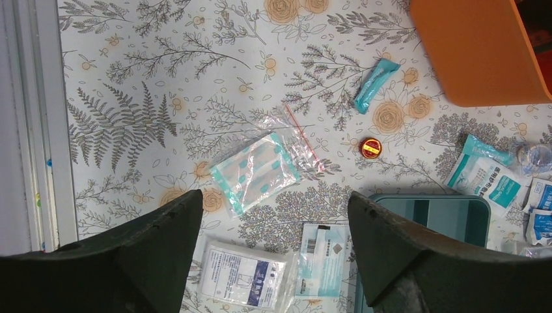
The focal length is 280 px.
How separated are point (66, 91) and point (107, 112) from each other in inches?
1.96

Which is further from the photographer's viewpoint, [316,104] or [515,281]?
[316,104]

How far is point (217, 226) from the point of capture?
1.138 ft

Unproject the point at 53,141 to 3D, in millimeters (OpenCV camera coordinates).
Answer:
(-260, -21, 322)

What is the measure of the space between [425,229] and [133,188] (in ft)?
1.08

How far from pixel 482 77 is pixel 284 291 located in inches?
12.98

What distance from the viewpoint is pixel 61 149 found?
32.3 cm

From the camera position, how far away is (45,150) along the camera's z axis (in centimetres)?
32.3

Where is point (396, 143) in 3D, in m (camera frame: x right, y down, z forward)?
(0.148, -0.020, 0.348)

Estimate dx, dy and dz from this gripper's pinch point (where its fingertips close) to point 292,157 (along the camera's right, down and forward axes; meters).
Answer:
(0.021, -0.021, 0.192)

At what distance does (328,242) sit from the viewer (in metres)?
0.36

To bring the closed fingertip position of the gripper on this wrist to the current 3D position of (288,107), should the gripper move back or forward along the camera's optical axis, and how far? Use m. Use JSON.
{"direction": "forward", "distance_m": 0.183}

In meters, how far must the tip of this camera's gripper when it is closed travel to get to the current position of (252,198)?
0.19

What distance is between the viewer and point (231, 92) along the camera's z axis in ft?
1.07

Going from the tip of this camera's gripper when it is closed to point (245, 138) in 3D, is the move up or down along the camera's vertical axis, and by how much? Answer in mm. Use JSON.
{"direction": "up", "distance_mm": 44}

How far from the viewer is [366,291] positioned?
114mm

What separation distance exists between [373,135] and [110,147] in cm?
31.5

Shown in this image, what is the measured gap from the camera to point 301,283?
0.36 m

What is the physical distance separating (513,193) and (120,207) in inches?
19.71

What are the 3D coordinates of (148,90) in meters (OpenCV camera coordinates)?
(-0.149, -0.079, 0.320)

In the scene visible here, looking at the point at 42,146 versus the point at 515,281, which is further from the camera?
the point at 42,146

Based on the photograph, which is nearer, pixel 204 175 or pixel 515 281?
pixel 515 281

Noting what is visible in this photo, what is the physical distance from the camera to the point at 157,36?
313mm

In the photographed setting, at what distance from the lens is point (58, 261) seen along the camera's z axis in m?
0.05

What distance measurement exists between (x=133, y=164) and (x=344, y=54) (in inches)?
11.07
